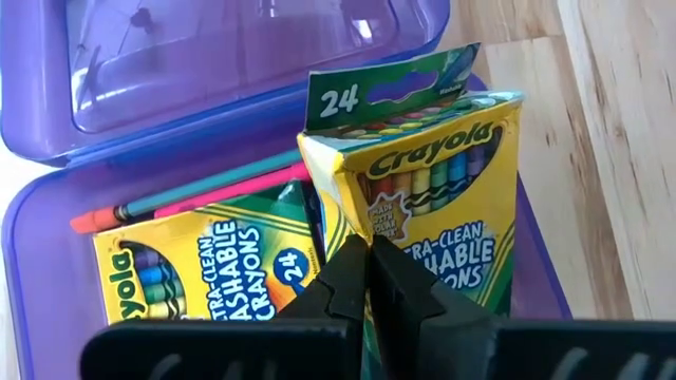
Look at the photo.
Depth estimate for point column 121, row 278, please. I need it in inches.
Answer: 5.7
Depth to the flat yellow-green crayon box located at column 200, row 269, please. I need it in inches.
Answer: 5.6
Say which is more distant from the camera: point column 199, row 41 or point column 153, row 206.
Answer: point column 199, row 41
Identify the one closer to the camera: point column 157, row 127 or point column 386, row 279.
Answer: point column 386, row 279
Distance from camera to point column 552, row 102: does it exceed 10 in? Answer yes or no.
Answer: no
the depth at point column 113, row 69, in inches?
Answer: 7.6
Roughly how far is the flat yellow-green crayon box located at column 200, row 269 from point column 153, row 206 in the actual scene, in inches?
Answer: 1.7
